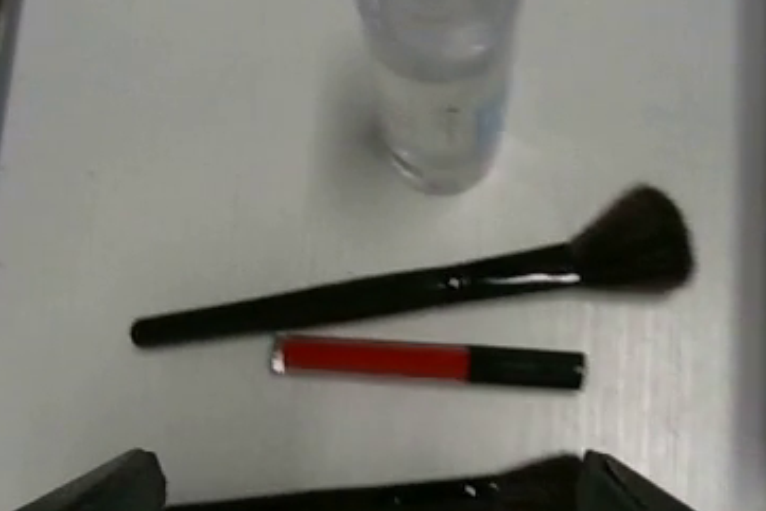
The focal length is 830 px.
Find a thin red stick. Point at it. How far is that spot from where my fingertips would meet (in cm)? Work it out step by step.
Where the fingertips would meet: pixel (368, 474), depth ≈ 14.9 cm
Thin red stick: pixel (429, 363), depth ≈ 27.4 cm
Ahead = object depth − fingertip depth = 27.4 − 14.9 = 12.5 cm
Right of the fingertips ≈ 1.5 cm
Down from the fingertips ≈ -2.2 cm
Straight-line distance = √(ahead² + right² + down²) = √(12.5² + 1.5² + (-2.2)²) = 12.8 cm
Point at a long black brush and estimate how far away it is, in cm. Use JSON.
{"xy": [414, 285], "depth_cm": 27.9}
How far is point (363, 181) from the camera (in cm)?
29.3
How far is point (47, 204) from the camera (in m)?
0.300
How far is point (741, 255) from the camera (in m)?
0.281
